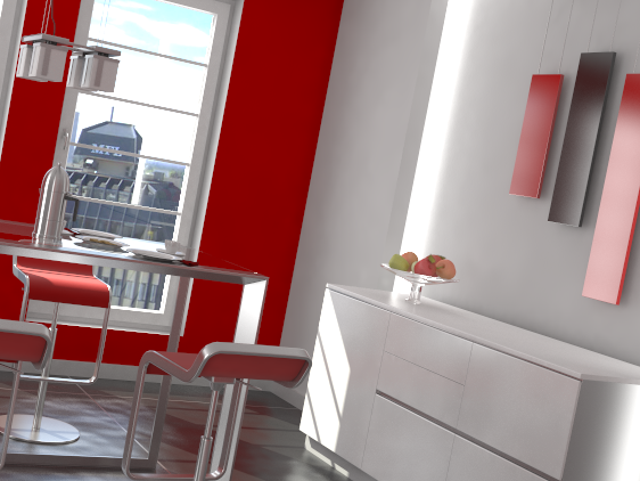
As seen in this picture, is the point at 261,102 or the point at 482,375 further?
the point at 261,102

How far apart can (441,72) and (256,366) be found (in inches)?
123

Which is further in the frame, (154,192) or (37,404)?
(154,192)

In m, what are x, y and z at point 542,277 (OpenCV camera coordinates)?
(1.05, 0.17, 4.95)

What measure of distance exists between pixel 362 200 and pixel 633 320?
6.38ft

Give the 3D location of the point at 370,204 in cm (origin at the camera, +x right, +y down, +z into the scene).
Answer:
(29, -21, 590)

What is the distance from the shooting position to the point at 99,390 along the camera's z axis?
5.68m

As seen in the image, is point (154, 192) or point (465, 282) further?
point (154, 192)

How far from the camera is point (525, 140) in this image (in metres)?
5.08

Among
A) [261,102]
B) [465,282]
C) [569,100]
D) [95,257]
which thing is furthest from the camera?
[261,102]

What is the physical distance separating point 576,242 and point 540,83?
82 centimetres

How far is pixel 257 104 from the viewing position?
20.5 feet

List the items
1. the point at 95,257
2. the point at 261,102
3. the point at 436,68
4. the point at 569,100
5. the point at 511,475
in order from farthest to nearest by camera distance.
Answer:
the point at 261,102
the point at 436,68
the point at 569,100
the point at 511,475
the point at 95,257

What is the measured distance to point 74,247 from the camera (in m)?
3.53

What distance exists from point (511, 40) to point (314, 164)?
163 centimetres

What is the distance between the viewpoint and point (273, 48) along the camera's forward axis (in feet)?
20.5

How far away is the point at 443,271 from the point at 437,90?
50.8 inches

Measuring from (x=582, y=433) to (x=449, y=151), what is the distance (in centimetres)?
224

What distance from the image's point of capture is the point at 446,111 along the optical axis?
575 centimetres

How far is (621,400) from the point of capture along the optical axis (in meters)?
3.87

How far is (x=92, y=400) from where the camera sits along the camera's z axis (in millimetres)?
5426

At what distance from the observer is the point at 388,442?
466 cm

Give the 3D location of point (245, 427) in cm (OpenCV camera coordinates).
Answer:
(-41, 102, 552)
